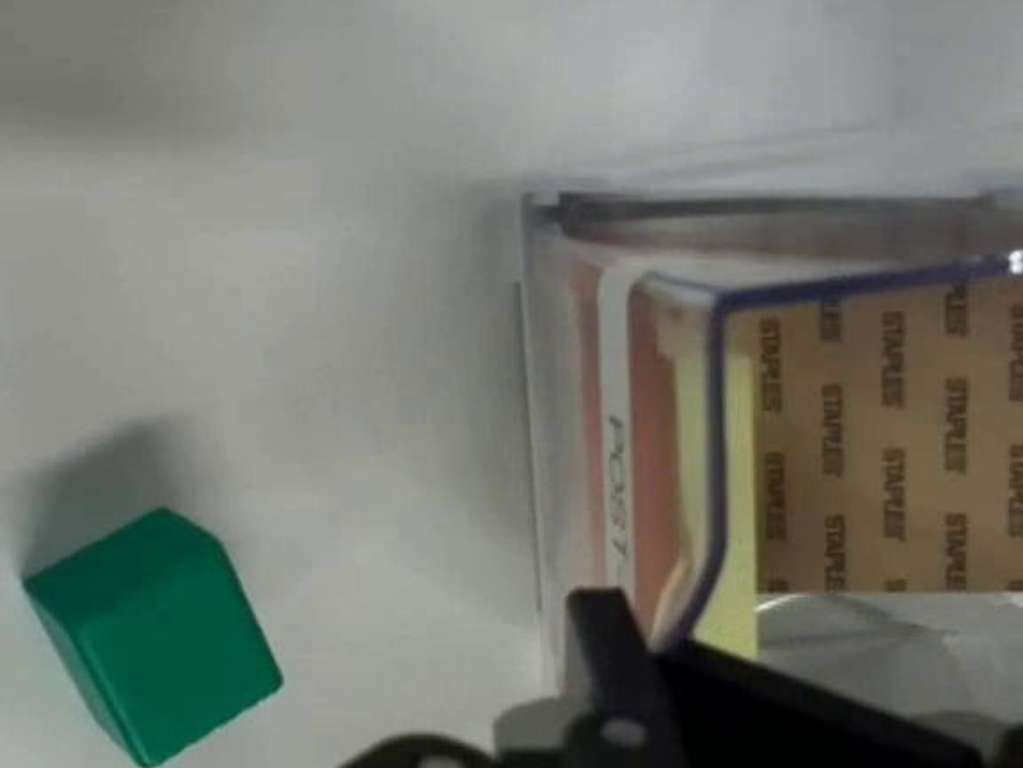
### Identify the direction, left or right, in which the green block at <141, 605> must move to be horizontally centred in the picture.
right

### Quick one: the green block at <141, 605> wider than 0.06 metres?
No.

